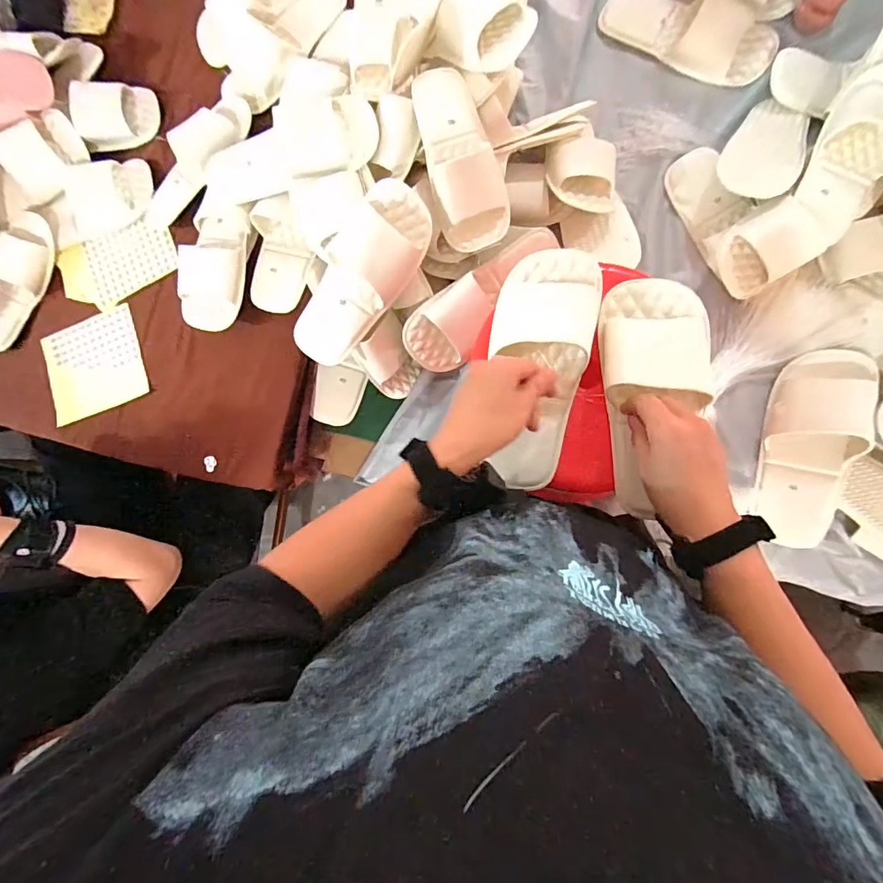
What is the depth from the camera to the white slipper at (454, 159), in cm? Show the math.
Edge pixels: (441, 68), (483, 249)
True size across the line of sight ≈ 25.7 cm
Size in the image = √((483 − 441)² + (249 − 68)²) = 186 px
Focal length ≈ 450 px
Distance = focal length × true size / size in the image = 450 × 25.7 / 186 = 62.2 cm
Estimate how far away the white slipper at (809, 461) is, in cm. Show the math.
Edge pixels: (832, 349), (800, 549)
True size across the line of sight ≈ 27.9 cm
Size in the image = √((832 − 800)² + (549 − 349)²) = 203 px
Distance = focal length × true size / size in the image = 450 × 27.9 / 203 = 61.8 cm
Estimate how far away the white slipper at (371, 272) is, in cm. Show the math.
Edge pixels: (418, 195), (301, 352)
True size across the line of sight ≈ 27.0 cm
Size in the image = √((418 − 301)² + (352 − 195)²) = 196 px
Distance = focal length × true size / size in the image = 450 × 27.0 / 196 = 62.0 cm
